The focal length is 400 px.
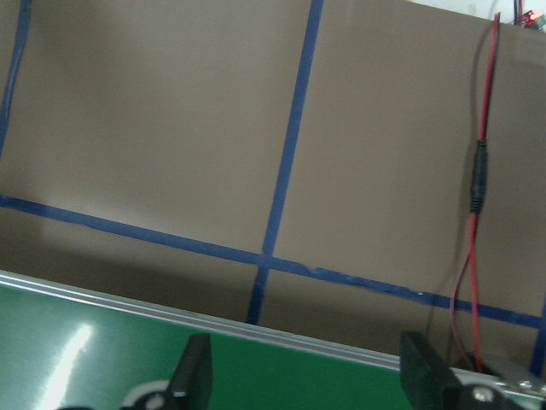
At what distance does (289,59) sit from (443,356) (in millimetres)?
279

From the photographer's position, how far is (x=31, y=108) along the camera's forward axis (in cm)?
33.6

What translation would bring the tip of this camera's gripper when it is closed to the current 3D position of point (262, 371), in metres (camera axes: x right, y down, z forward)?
(-0.020, 0.052, 0.101)

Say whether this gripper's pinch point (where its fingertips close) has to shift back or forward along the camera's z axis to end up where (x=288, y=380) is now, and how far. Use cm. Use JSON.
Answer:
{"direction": "forward", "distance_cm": 10.1}

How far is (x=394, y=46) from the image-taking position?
0.331 metres

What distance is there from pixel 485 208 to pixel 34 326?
0.350m

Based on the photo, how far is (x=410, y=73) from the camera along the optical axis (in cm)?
33.1

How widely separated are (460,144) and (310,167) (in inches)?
4.96

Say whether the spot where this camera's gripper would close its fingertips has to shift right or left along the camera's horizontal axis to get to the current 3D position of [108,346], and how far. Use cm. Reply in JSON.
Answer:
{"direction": "left", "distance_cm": 12.2}

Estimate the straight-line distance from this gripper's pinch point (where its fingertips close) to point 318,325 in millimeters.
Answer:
178

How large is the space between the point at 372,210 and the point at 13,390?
291 millimetres

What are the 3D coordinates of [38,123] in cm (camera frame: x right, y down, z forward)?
(-20.1, -6.9, 33.6)

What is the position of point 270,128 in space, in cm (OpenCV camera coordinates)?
(-0.3, -6.4, 33.3)

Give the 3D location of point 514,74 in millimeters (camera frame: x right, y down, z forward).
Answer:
(200, -109, 329)

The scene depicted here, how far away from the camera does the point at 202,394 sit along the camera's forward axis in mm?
132

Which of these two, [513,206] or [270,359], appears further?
[513,206]

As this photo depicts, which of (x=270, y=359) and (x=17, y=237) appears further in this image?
(x=17, y=237)

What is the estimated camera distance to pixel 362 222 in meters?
0.331

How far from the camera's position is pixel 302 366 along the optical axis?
0.854 feet

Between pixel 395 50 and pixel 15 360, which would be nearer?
pixel 15 360

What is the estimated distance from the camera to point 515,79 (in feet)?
1.080

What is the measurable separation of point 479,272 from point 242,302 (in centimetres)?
19.8

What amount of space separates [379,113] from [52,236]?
0.294 m

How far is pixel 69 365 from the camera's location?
26.3cm

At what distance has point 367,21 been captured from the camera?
0.332 m
